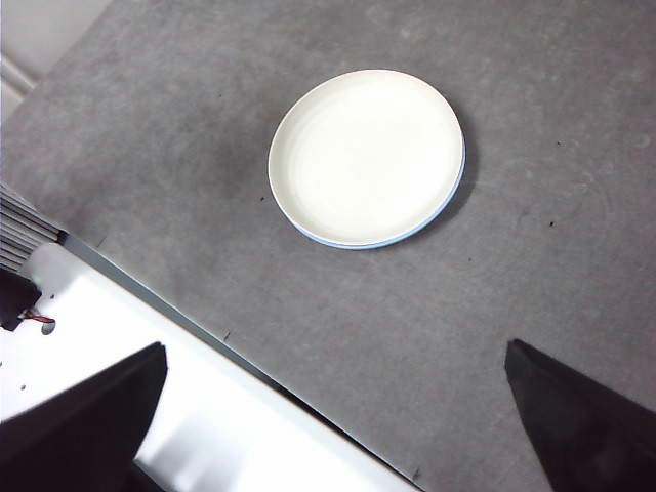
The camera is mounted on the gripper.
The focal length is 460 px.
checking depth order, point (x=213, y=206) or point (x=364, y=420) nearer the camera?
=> Point (x=364, y=420)
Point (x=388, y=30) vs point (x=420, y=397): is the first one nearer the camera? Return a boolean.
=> False
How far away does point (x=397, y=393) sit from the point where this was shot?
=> 400 millimetres
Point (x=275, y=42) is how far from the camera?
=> 618 millimetres
